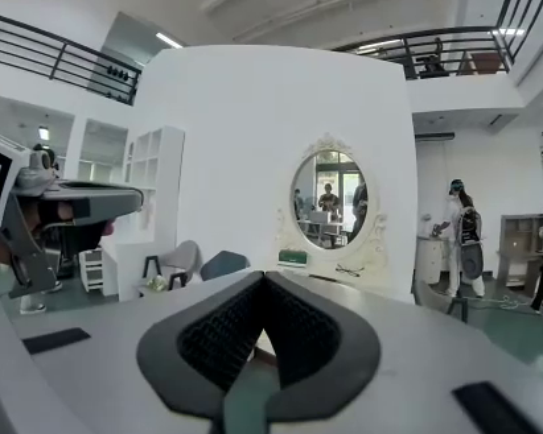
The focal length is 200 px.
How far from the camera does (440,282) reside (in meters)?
2.664

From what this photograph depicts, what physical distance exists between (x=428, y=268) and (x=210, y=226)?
3.261 m

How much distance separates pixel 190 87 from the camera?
5.988 ft

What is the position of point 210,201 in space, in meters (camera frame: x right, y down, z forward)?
(-0.514, -0.124, 1.650)

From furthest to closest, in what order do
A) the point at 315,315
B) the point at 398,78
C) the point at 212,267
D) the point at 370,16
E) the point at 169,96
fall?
the point at 370,16 > the point at 169,96 > the point at 212,267 > the point at 398,78 > the point at 315,315

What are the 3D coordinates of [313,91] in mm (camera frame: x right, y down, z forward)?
(282, -802, 1106)

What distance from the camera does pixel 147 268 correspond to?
1673 mm

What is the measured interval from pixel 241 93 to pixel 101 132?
317.0 cm

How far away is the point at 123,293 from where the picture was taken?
4.918 feet

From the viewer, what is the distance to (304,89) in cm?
113.6

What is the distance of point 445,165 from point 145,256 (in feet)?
13.870

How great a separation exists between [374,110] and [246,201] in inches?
40.68

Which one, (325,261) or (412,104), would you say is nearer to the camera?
(325,261)

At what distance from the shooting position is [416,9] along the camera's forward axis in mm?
2391

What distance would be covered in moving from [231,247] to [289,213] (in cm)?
58.3

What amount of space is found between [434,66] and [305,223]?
9.654 feet

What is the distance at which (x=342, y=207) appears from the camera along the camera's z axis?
1.088 meters

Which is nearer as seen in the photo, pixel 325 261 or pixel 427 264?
pixel 325 261

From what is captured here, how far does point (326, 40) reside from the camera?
144.23 inches

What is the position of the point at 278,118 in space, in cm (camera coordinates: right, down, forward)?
(4.7, -68.0, 125.8)

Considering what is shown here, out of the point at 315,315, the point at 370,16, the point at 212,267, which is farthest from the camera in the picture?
the point at 370,16

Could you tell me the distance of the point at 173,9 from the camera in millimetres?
2718
